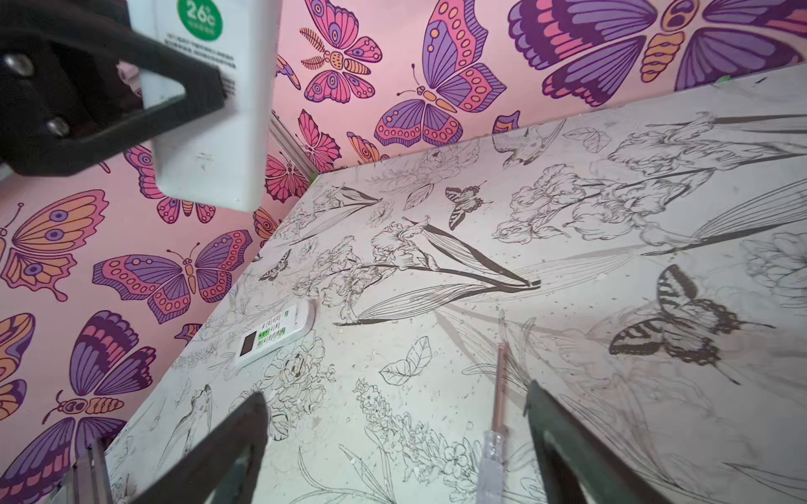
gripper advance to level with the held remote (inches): 3.4
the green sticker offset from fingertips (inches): 3.0 to the left; 4.4 up; 3.1 forward
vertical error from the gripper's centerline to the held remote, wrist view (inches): 2.6 up
